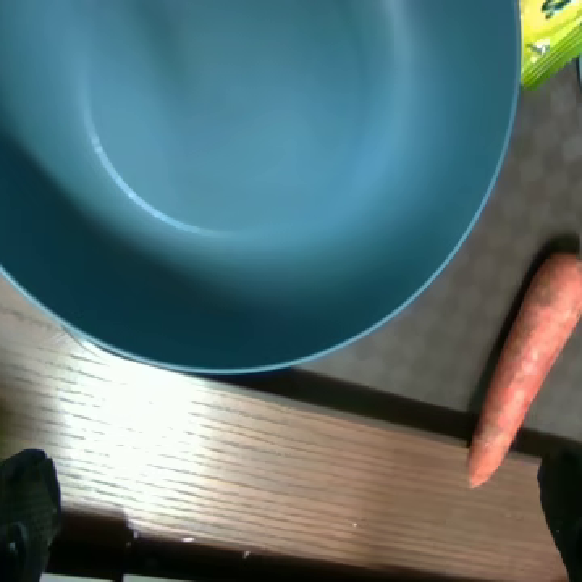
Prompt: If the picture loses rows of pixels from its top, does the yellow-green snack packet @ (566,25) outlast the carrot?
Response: no

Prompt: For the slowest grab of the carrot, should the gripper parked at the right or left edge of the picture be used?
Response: left

